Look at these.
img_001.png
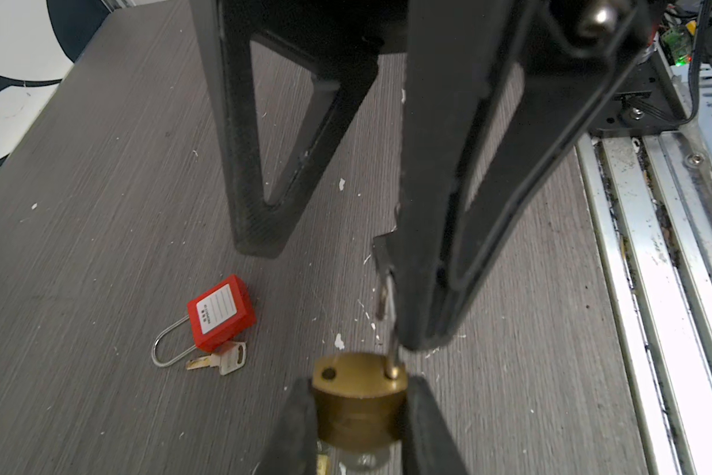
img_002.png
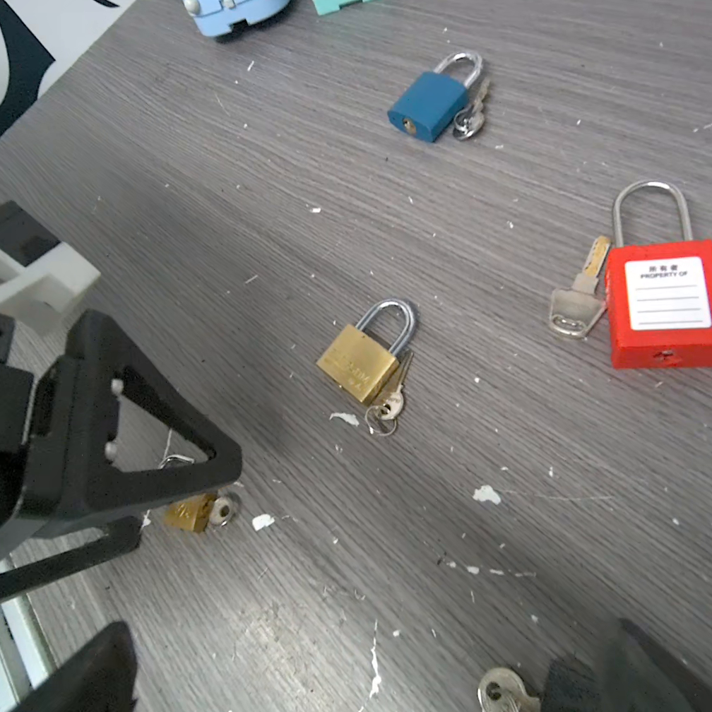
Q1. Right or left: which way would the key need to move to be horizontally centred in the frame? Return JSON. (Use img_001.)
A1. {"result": "right"}

